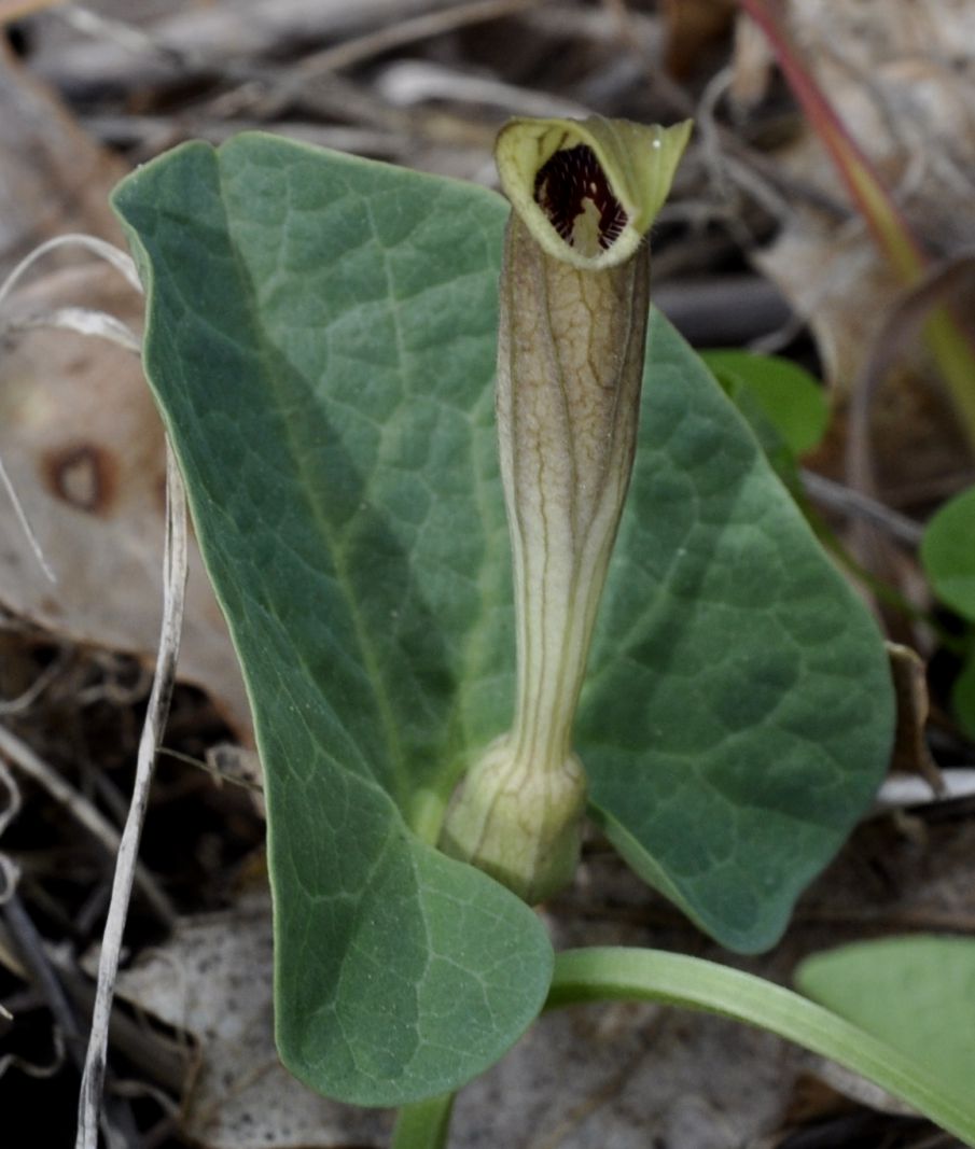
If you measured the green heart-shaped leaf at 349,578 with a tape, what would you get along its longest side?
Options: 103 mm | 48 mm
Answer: 48 mm
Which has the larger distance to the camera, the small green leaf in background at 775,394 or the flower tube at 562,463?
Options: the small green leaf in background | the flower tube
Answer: the small green leaf in background
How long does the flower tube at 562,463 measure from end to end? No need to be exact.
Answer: 34 mm
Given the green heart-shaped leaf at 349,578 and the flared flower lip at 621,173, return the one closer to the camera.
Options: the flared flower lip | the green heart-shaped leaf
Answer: the flared flower lip
